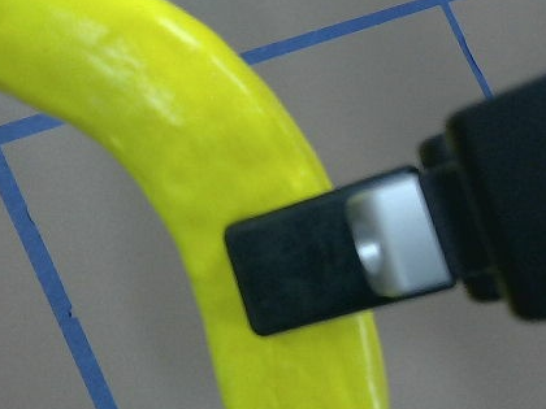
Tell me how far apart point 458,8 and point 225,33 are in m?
0.241

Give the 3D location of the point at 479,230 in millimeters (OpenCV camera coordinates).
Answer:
(27, 3, 81)

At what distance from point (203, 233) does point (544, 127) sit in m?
0.071

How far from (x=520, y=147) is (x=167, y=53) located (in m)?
0.078

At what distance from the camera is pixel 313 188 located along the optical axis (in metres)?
0.127

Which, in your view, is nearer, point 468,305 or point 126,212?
point 126,212

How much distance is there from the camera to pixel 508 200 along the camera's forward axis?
7.4 centimetres

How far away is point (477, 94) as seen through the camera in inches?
20.47

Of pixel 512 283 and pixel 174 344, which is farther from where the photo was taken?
pixel 174 344

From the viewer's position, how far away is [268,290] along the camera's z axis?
107 mm

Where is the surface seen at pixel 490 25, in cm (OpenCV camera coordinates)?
(19.8, -16.4, 54.8)

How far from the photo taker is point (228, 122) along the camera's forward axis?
4.75 inches

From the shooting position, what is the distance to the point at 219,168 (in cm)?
11.8

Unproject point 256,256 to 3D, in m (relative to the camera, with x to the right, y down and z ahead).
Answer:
(-0.003, 0.009, 0.109)

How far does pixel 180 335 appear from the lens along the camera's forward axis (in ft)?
1.129

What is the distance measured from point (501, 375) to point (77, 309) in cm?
31.6

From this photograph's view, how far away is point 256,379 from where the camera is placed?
5.00 inches

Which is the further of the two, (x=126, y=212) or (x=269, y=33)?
(x=269, y=33)

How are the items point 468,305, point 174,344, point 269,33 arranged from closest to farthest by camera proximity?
point 174,344, point 269,33, point 468,305

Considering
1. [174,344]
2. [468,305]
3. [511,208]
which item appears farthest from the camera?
[468,305]

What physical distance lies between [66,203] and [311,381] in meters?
0.240

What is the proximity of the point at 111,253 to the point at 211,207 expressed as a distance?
0.230 metres

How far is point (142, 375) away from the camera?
12.95 inches
